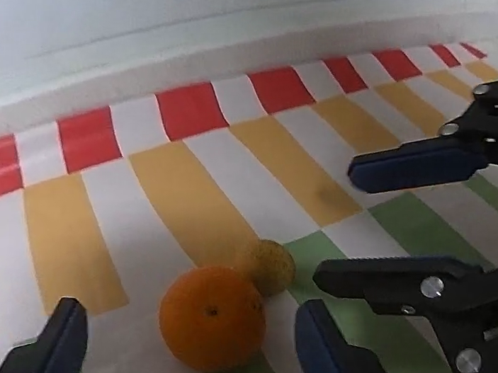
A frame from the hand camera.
Q1. Looking at the orange at x=213, y=320, how wide is it? Say it as you would aloud.
A1. four centimetres

